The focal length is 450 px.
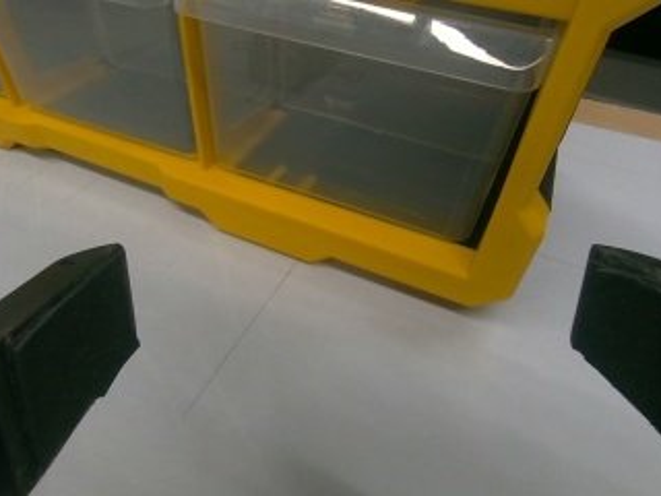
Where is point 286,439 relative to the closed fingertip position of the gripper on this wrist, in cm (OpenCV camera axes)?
(-1.9, 5.1, 2.7)

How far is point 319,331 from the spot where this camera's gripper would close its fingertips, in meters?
0.06

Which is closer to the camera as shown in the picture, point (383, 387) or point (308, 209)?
point (383, 387)

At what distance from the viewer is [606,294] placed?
3.32 inches

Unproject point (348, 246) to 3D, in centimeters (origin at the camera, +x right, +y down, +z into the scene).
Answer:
(0.7, 0.0, 17.6)

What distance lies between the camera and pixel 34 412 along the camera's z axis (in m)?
0.06

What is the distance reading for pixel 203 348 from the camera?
16.1cm

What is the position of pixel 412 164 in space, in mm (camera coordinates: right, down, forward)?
(28, -29, 155)

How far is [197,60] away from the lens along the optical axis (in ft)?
0.53

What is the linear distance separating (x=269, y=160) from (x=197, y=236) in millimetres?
52

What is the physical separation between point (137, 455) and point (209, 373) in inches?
1.31

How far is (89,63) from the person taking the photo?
18.4 centimetres

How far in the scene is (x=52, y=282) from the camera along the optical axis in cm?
6.9

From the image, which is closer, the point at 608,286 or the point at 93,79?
the point at 608,286

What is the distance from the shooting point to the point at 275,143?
0.17 m

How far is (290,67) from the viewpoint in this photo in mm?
148

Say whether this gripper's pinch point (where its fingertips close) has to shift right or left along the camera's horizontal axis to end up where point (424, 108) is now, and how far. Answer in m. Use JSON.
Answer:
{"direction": "right", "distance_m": 0.024}

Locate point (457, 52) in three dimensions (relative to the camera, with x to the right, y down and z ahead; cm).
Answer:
(3.3, -5.1, 11.8)

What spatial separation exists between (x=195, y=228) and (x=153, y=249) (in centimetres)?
2.1

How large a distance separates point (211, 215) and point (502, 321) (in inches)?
5.10

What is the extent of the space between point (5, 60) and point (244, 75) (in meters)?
0.14

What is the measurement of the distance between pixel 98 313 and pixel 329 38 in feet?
0.31

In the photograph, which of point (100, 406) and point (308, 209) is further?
point (308, 209)

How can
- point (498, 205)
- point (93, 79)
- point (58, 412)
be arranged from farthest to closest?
point (93, 79) > point (498, 205) > point (58, 412)

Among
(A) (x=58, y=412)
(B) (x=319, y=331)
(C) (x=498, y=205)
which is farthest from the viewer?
(B) (x=319, y=331)

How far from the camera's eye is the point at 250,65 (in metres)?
0.15

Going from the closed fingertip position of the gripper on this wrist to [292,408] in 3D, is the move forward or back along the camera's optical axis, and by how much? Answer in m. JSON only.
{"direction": "forward", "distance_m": 0.035}
